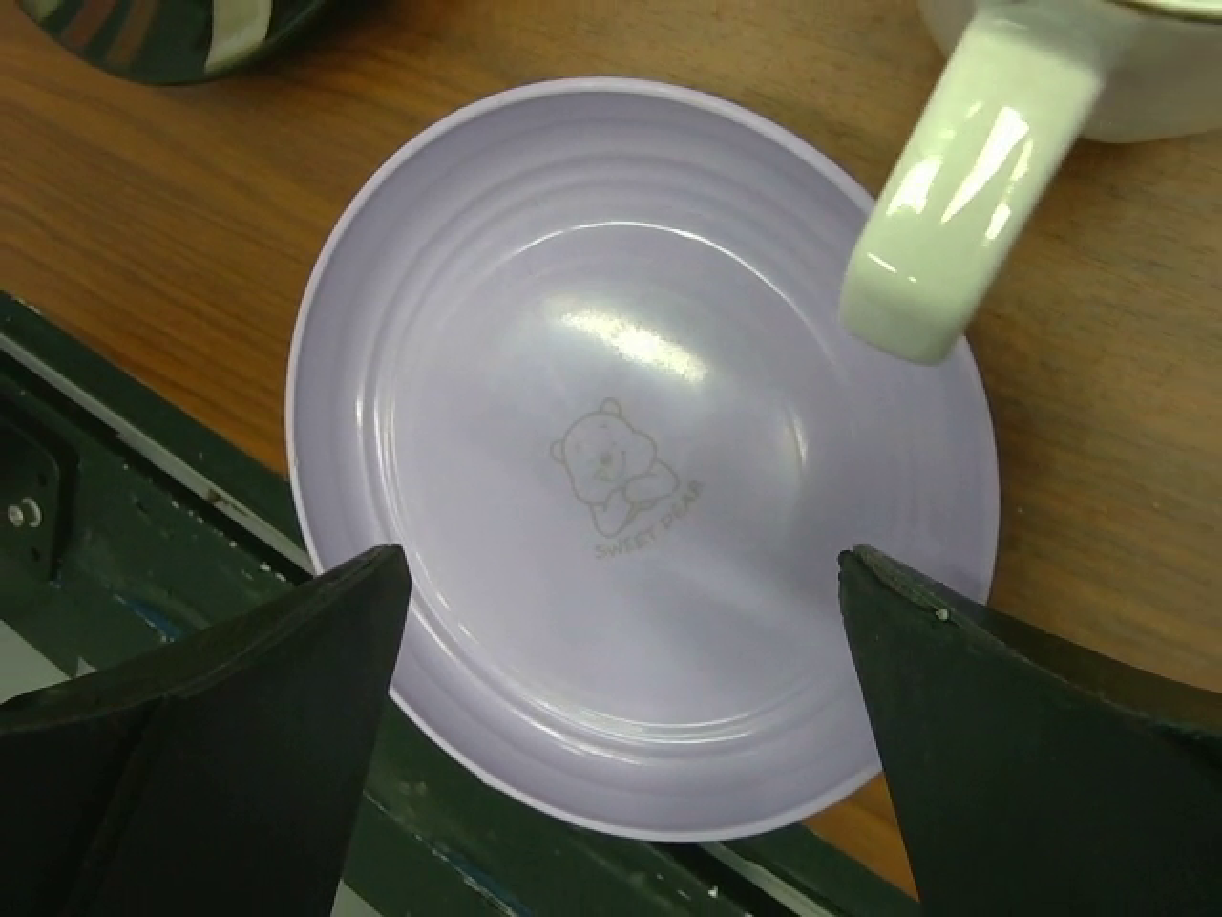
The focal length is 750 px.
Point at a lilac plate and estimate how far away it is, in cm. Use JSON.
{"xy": [631, 459], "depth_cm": 21.0}
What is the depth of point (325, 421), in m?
0.233
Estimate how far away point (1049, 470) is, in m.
0.171
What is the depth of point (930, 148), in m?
0.079
